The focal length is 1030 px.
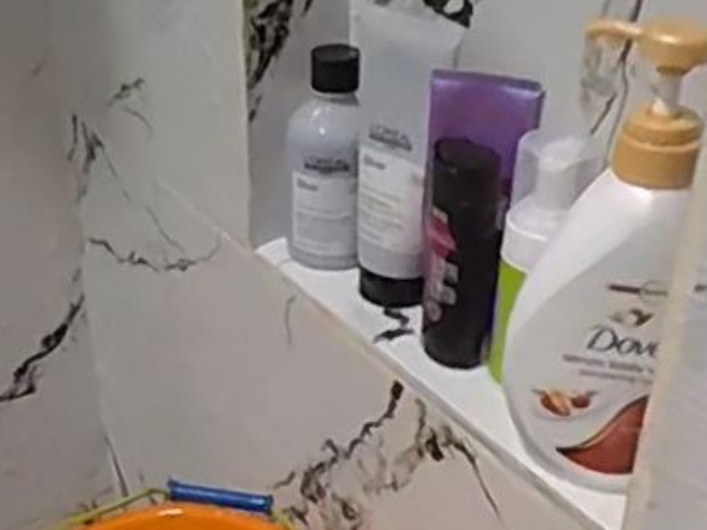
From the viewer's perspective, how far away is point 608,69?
1.730 ft

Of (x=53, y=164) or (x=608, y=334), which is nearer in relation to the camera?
(x=608, y=334)

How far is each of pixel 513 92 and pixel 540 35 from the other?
3.2 centimetres

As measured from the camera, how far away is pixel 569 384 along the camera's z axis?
0.498m

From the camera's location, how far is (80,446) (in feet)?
4.039

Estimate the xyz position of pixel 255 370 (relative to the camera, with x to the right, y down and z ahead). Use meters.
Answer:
(-0.116, 0.125, 1.209)

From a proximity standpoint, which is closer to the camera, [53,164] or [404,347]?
[404,347]

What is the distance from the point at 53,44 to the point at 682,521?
30.23 inches

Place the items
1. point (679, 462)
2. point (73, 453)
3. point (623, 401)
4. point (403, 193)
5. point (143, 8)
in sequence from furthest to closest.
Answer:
point (73, 453) > point (143, 8) > point (403, 193) > point (623, 401) > point (679, 462)

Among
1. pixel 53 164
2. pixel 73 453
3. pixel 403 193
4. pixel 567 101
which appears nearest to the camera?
pixel 567 101

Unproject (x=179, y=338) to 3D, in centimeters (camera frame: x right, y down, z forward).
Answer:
(-20.2, 8.5, 118.0)

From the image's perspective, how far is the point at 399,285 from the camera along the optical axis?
64.9cm

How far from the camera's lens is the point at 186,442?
4.078 feet

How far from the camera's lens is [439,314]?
60.7 cm

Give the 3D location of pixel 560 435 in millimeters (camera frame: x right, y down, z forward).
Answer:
(100, 83, 512)

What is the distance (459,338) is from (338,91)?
0.177m

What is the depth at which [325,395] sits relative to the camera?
1.221 metres

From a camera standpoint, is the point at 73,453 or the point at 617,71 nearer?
the point at 617,71

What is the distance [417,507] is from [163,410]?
64.7 cm

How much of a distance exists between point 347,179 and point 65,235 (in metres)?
0.462

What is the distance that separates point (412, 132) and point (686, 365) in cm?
24.0

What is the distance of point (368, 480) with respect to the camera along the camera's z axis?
0.679m

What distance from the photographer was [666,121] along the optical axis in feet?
1.480
